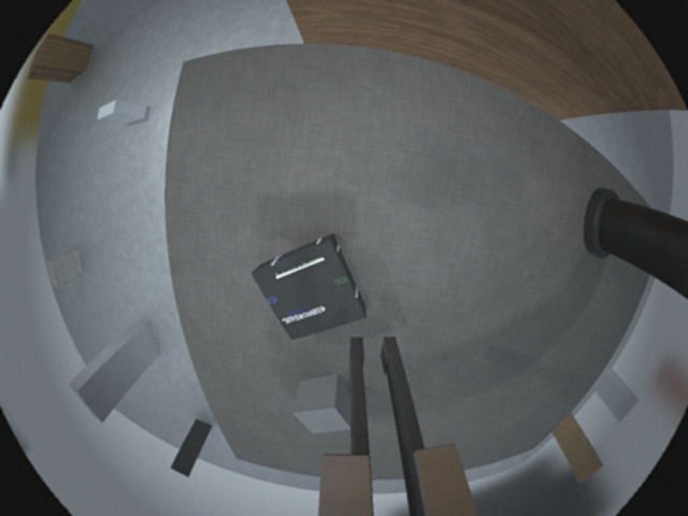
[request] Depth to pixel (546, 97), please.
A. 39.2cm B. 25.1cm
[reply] A
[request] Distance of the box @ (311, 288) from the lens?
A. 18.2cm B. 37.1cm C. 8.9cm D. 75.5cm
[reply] A
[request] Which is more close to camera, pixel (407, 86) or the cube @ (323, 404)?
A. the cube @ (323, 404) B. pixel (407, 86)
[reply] B
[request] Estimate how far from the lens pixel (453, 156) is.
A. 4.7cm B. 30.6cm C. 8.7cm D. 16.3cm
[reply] D
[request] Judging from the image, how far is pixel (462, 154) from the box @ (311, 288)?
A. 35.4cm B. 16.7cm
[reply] B
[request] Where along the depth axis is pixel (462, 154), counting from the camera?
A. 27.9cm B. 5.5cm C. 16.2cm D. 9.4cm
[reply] C
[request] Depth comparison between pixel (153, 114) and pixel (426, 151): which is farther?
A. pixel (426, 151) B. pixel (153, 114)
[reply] B
